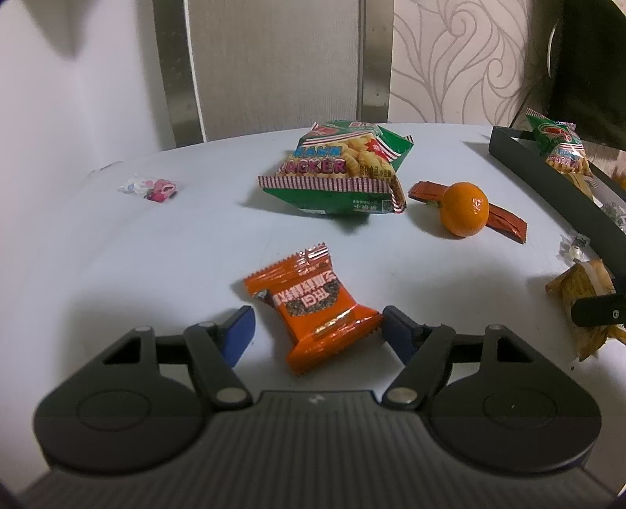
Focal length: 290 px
Query: I'd like the distance from the camera to the spot at pixel x=435, y=107. Answer in a sentence.
Result: The depth of the spot at pixel x=435, y=107 is 55.2 cm.
Query: Depth reading at the spot at pixel x=530, y=211? Answer in a sentence.
Result: The spot at pixel x=530, y=211 has a depth from the camera of 25.2 cm.
Query: How do the spot at pixel x=351, y=232 and the spot at pixel x=370, y=82 compare, which is closer to the camera? Answer in a sentence.
Result: In this photo, of the spot at pixel x=351, y=232 and the spot at pixel x=370, y=82, the one closer to the camera is the spot at pixel x=351, y=232.
